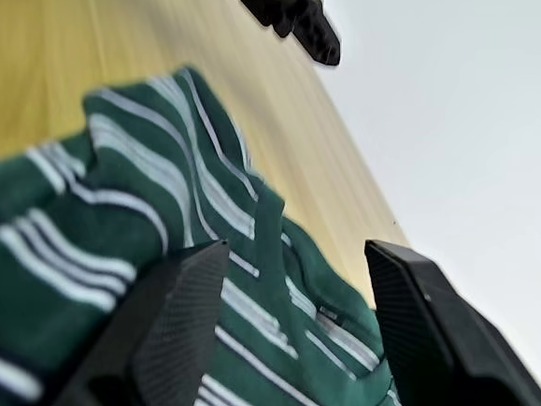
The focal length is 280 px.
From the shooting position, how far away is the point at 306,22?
0.27 m

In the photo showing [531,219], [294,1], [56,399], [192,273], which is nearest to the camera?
[56,399]

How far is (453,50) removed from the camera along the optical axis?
2.008ft

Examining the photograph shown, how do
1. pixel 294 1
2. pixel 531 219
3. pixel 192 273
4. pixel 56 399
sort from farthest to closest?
1. pixel 531 219
2. pixel 294 1
3. pixel 192 273
4. pixel 56 399

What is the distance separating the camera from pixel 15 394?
0.07 meters

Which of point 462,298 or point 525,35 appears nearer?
point 462,298

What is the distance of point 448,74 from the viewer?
0.61 metres

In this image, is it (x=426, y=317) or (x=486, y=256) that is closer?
(x=426, y=317)

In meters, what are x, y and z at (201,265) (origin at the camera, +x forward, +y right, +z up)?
(0.078, -0.019, -0.017)

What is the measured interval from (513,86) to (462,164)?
165mm

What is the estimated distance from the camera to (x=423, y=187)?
61.6 centimetres

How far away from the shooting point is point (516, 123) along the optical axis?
1.792ft

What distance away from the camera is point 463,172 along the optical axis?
1.901 feet

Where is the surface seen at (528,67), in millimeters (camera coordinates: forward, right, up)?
(545, 482, 252)

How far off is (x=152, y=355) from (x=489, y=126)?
70.6 cm

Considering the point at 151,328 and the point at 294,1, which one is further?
the point at 294,1

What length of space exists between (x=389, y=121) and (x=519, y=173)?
0.27 m

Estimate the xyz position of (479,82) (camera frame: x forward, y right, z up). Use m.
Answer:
(0.586, 0.416, 0.238)

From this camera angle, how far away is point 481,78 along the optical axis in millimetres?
585

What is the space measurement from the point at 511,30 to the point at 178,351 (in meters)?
0.78

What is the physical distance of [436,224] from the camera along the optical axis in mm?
593

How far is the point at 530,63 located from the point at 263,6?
57.2cm

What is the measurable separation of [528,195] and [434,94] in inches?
10.56
